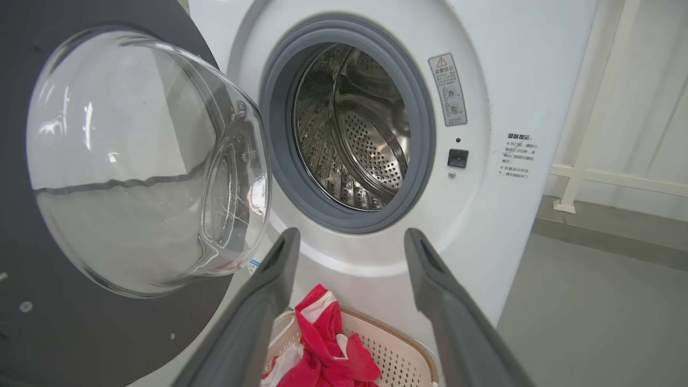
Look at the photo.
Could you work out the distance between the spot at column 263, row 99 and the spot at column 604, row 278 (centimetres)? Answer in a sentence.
The spot at column 604, row 278 lies at a distance from the spot at column 263, row 99 of about 109.5 cm.

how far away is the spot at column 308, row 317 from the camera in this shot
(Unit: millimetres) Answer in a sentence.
In camera coordinates, the spot at column 308, row 317 has a depth of 504 mm.

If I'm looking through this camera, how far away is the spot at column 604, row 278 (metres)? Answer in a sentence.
Relative to the camera, the spot at column 604, row 278 sits at a depth of 0.788 m.

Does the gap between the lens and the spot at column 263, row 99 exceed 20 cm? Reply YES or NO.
YES.

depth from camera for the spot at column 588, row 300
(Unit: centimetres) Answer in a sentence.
The z-distance from the camera to the spot at column 588, row 300 is 71.1 cm.

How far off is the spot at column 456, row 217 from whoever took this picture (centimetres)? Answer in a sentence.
Looking through the camera, the spot at column 456, row 217 is about 36.3 cm away.

